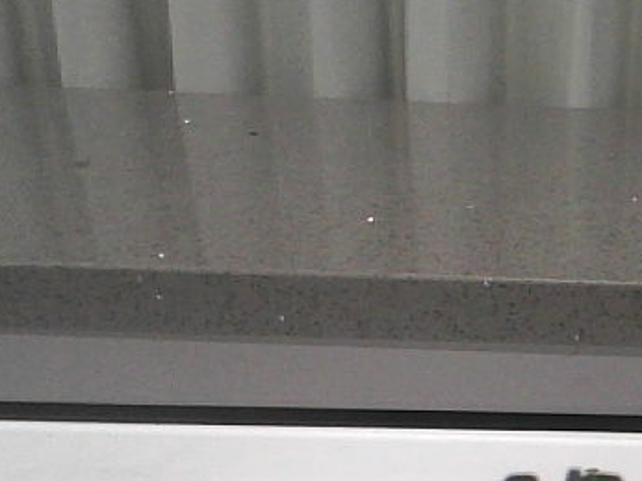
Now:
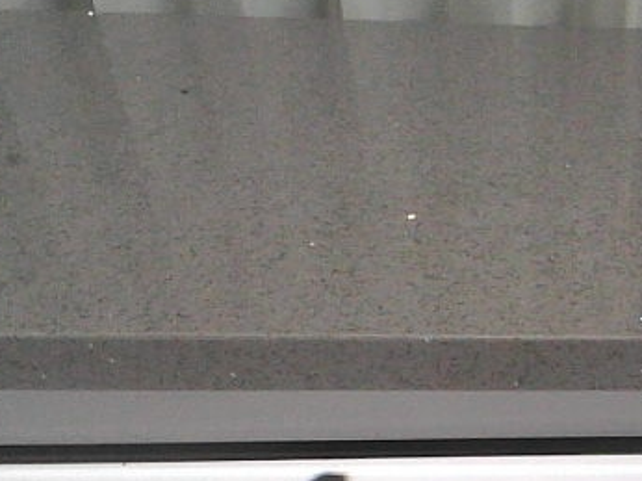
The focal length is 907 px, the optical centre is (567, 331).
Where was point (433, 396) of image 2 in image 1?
[487, 355]
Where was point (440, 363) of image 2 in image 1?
[498, 309]
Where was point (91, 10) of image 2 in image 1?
[171, 90]
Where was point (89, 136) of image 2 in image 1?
[159, 154]
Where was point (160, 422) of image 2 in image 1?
[200, 378]
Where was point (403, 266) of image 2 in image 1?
[461, 235]
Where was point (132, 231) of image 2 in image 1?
[192, 207]
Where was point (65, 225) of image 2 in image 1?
[126, 202]
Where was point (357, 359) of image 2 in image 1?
[411, 302]
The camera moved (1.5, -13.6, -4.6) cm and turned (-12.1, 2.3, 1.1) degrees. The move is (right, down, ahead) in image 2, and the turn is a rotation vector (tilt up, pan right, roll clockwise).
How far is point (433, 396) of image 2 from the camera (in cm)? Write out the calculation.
Match in image 1: (487, 355)
Lens distortion: small
With the camera's turn undone = (487, 355) rotated by (12.1, -2.3, -1.1) degrees = (447, 163)
Parallax in y = 163 - 396 = -233 px
Pixels from centre = 163 - 331 = -168 px
Depth = (focal length * move down - pixels from centre * move ahead) / parallax = (907 * (-13.6) - (-168) * (-4.6)) / (-233) = (-12335.2 - 772.8) / (-233) = -13108 / (-233) = 56.3 cm
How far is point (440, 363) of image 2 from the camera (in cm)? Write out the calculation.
Match in image 1: (498, 309)
Lens distortion: small
With the camera's turn undone = (498, 309) rotated by (12.1, -2.3, -1.1) degrees = (456, 115)
Parallax in y = 115 - 363 = -248 px
Pixels from centre = 115 - 331 = -216 px
Depth = (focal length * move down - pixels from centre * move ahead) / parallax = (907 * (-13.6) - (-216) * (-4.6)) / (-248) = (-12335.2 - 993.6) / (-248) = -13328.8 / (-248) = 53.7 cm
